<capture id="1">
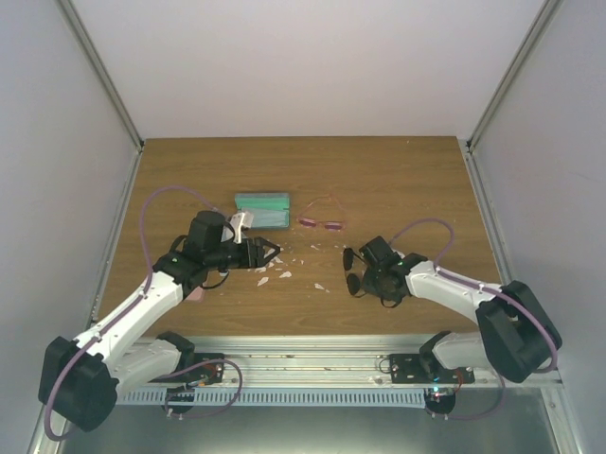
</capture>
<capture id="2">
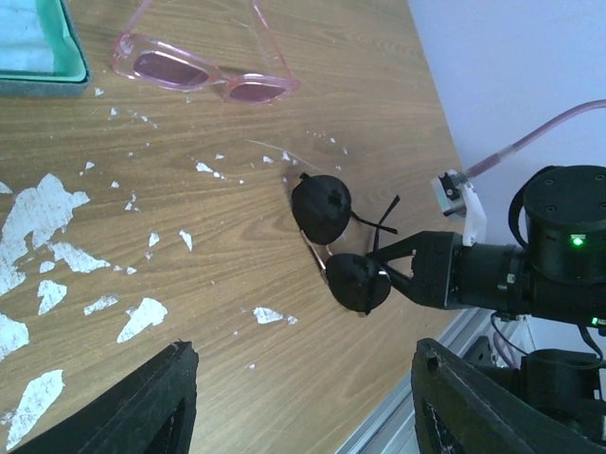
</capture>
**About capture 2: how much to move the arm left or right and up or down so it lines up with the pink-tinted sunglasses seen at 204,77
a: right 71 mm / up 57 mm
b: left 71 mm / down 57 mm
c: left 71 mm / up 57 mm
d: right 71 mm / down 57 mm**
c: left 71 mm / up 57 mm

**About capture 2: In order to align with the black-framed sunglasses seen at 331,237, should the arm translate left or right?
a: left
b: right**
b: right

